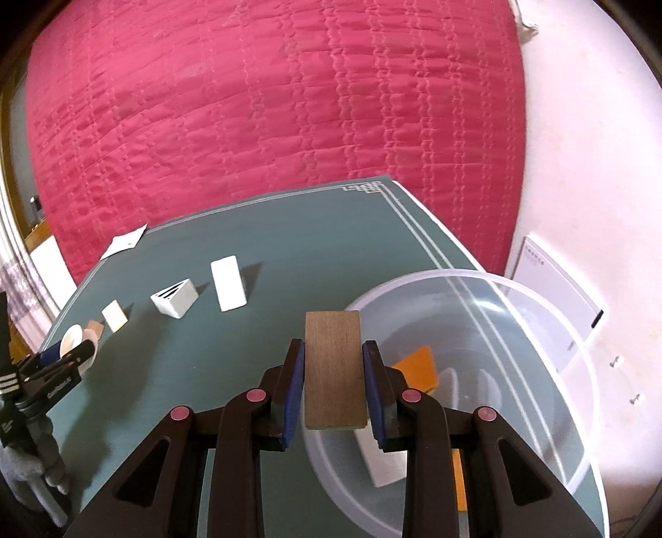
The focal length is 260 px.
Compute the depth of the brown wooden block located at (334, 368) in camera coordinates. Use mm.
113 millimeters.

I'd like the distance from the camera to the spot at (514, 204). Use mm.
675 millimeters.

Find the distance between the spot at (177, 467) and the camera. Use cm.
4.4 centimeters.

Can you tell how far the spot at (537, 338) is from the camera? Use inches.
7.1 inches.

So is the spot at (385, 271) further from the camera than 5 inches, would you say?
Yes.

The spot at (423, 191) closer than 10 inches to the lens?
No.

